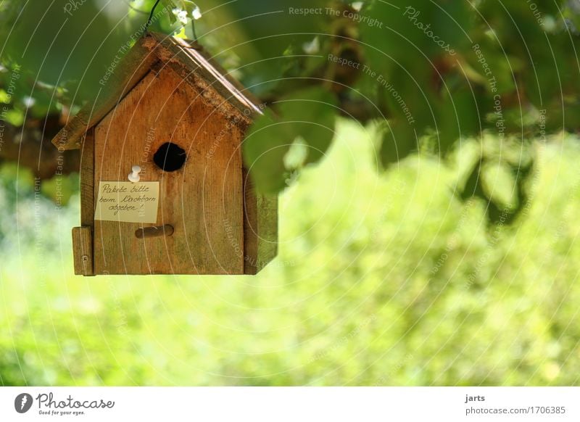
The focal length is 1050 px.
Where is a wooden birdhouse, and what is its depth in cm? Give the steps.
Pixel: (167, 168)
Endpoints: (148, 35), (185, 272)
Apparent size = √((185 - 148)² + (272 - 35)²) = 240 px
Real size ≈ 21.9 cm
Depth = focal length · real size / apparent size = 1050 · 21.9 / 240 = 95.8 cm
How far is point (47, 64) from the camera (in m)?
0.99
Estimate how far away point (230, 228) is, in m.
0.95
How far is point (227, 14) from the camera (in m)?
0.98
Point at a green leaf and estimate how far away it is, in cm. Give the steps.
Pixel: (267, 152)
Endpoints: (266, 192), (269, 111)
Apparent size = √((269 - 266)² + (192 - 111)²) = 81 px
Real size ≈ 6.9 cm
Depth = focal length · real size / apparent size = 1050 · 6.9 / 81 = 89.4 cm
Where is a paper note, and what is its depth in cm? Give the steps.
Pixel: (127, 201)
Endpoints: (96, 202), (158, 201)
Apparent size = √((158 - 96)² + (202 - 201)²) = 62 px
Real size ≈ 5.6 cm
Depth = focal length · real size / apparent size = 1050 · 5.6 / 62 = 94.8 cm
